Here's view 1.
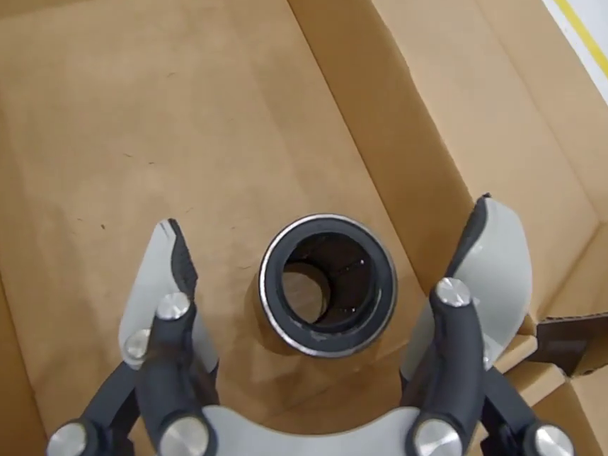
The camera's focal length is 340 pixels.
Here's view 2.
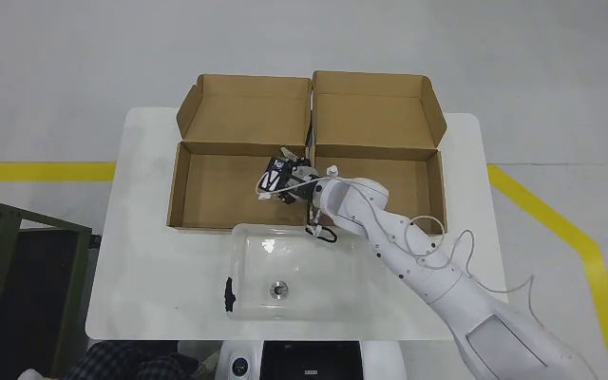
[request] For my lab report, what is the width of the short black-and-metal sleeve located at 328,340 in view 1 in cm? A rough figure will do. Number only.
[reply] 5
